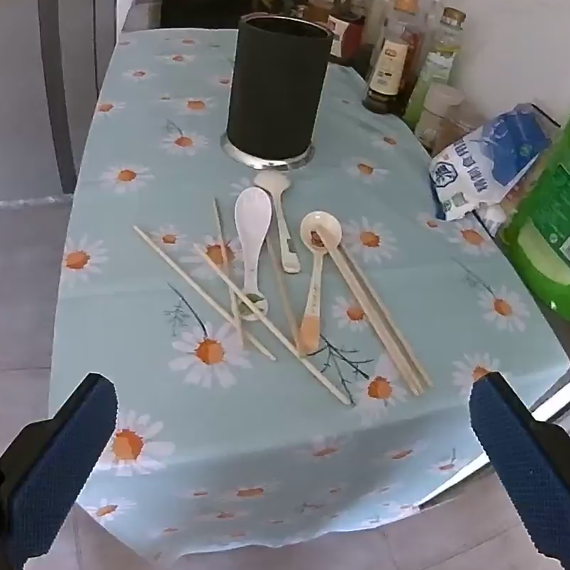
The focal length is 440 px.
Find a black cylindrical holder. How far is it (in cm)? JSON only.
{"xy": [281, 52], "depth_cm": 42.1}
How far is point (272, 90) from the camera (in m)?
0.454
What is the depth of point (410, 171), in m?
0.571
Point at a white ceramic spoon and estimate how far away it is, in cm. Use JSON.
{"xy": [254, 206], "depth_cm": 42.7}
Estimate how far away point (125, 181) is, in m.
0.458
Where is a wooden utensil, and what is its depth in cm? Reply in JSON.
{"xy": [140, 232], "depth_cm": 40.4}
